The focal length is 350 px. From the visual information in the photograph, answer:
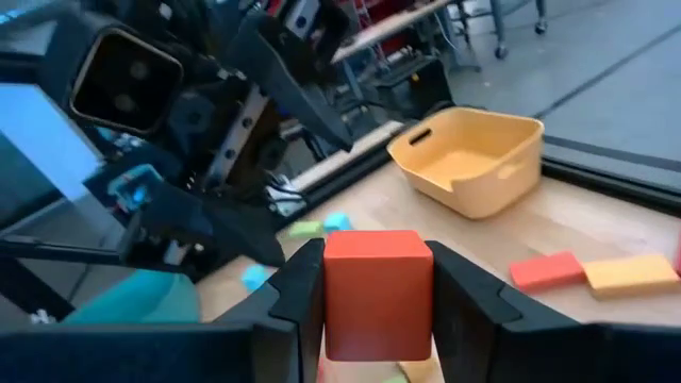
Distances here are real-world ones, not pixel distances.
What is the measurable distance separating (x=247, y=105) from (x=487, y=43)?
4156mm

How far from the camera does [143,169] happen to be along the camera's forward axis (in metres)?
2.437

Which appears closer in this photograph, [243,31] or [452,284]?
[452,284]

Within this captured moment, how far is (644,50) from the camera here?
7.580 ft

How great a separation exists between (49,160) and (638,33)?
5.655 m

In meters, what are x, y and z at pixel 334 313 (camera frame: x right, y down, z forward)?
(-0.002, 0.033, 0.094)

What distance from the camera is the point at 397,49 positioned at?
4.258m

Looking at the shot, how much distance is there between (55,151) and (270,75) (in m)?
4.854

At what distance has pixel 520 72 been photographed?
284.4 cm

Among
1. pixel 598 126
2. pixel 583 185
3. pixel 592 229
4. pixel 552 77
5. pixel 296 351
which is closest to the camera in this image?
pixel 296 351

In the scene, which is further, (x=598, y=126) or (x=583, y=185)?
(x=598, y=126)

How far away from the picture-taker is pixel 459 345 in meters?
0.078

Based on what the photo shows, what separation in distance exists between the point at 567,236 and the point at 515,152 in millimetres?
108

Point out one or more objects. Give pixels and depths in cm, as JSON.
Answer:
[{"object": "red cube", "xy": [377, 289], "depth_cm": 9.3}]

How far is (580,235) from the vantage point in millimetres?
368

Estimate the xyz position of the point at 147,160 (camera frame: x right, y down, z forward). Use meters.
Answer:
(-1.373, -0.233, 2.437)

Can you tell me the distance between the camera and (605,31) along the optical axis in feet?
9.128

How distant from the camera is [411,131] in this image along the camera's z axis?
57.6 cm
